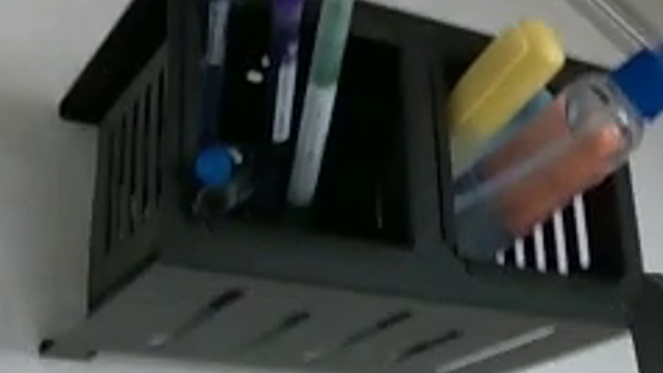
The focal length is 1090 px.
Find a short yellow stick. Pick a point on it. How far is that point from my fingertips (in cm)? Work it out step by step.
Where the fingertips would meet: at (307, 296), depth ≈ 14.9 cm
Short yellow stick: at (508, 84), depth ≈ 37.6 cm
Forward = object depth - fingertip depth = 37.6 - 14.9 = 22.7 cm
Right of the fingertips ≈ 6.0 cm
Down from the fingertips ≈ -4.8 cm
Total distance = sqrt(forward^2 + right^2 + down^2) = sqrt(22.7^2 + 6.0^2 + (-4.8)^2) = 24.0 cm
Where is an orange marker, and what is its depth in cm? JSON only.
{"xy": [552, 162], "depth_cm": 37.6}
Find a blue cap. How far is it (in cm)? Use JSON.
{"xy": [661, 73], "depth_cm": 36.8}
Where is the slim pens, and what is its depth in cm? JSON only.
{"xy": [324, 65], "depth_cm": 35.8}
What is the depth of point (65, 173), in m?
0.443
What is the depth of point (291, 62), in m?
0.362
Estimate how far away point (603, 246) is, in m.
0.409
